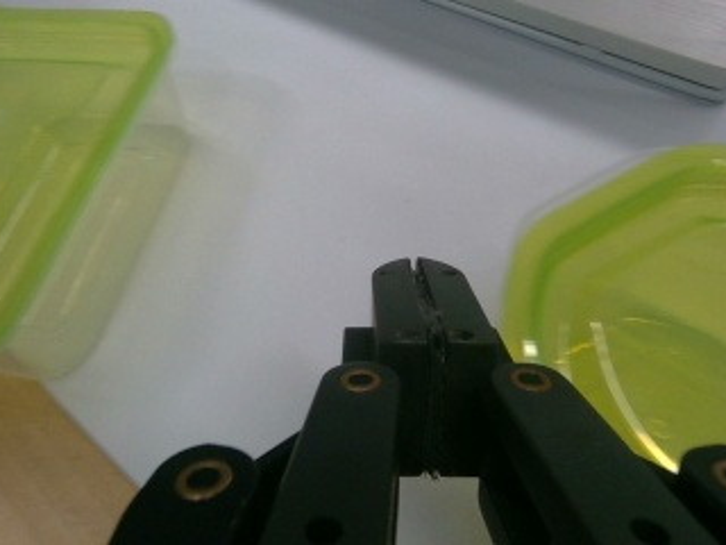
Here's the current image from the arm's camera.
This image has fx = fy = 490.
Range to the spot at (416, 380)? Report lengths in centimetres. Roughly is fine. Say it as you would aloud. eight centimetres
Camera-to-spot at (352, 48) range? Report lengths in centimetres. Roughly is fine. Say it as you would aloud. twenty-five centimetres
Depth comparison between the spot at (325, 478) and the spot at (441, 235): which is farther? the spot at (441, 235)
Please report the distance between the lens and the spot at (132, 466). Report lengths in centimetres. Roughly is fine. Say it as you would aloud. seventeen centimetres
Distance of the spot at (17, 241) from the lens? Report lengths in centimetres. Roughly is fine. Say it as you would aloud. twenty-two centimetres
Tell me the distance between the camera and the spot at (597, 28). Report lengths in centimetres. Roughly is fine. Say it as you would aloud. twenty-one centimetres
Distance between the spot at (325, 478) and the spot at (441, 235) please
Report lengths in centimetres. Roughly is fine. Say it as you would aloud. fourteen centimetres
